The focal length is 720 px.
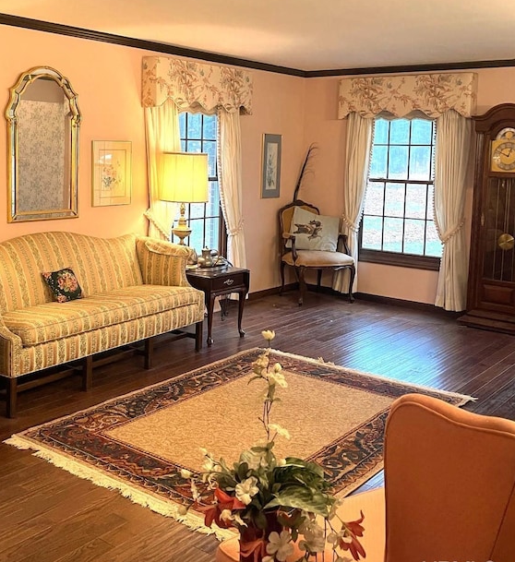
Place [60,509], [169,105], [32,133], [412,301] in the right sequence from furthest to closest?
[412,301]
[169,105]
[32,133]
[60,509]

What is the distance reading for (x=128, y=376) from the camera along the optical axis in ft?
16.2

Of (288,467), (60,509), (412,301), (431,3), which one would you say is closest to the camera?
(288,467)

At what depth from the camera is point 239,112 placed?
6830mm

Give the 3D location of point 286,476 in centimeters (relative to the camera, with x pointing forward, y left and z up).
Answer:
(141, -6, -38)

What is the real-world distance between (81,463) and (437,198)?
14.9ft

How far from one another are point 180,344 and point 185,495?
2.52 metres

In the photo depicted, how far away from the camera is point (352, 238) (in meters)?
7.55

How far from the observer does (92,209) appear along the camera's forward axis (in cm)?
559

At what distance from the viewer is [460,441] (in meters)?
1.49

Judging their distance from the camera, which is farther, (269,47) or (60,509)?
(269,47)

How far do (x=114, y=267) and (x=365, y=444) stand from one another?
8.15 feet

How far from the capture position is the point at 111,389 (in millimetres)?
4653

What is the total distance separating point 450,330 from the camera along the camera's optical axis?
21.2 feet

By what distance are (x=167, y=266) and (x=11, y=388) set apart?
1736mm

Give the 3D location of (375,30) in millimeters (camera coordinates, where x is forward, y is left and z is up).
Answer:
(5083, -835, 1775)

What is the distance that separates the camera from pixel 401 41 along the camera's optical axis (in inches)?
219

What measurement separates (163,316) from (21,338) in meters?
1.20

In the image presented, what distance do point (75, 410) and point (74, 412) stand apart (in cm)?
5

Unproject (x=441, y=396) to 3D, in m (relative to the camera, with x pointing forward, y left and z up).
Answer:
(4.66, -1.19, -0.75)

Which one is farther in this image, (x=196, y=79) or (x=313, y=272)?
(x=313, y=272)

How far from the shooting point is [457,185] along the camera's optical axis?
6.75m

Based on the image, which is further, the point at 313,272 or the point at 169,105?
the point at 313,272
